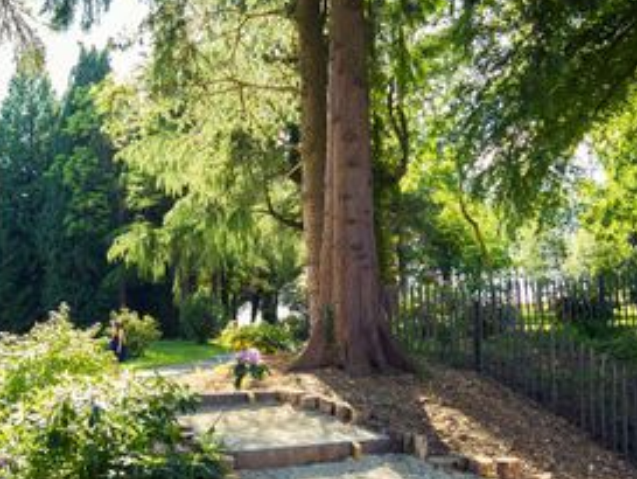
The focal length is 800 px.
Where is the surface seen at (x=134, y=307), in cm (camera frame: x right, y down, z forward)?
(-854, 314, 3639)

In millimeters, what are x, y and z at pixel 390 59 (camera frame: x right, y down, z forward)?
(1078, -2724, 12362)

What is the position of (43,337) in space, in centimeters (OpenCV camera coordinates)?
(-196, 70, 556)

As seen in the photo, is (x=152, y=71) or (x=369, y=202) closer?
(x=369, y=202)

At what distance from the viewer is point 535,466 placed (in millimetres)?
6750

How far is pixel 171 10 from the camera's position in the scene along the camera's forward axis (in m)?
10.5

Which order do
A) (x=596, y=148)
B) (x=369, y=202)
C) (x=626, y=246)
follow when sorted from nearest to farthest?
1. (x=369, y=202)
2. (x=596, y=148)
3. (x=626, y=246)

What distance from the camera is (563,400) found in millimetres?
8918

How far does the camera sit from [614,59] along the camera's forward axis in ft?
36.3

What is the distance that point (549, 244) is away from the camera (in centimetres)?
3794

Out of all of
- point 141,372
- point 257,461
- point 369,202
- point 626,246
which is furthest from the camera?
point 626,246

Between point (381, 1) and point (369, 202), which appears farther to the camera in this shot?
point (381, 1)

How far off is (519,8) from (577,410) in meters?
4.80

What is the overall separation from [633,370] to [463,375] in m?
1.95

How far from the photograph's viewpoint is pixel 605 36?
11.0 m

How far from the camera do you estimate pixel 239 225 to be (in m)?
14.7

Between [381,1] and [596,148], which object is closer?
[381,1]

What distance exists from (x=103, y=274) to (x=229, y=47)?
2551cm

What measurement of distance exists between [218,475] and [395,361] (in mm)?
4854

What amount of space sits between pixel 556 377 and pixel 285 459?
4221 mm

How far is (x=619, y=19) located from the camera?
431 inches

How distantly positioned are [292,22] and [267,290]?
2224 cm

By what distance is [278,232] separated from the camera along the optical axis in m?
16.1
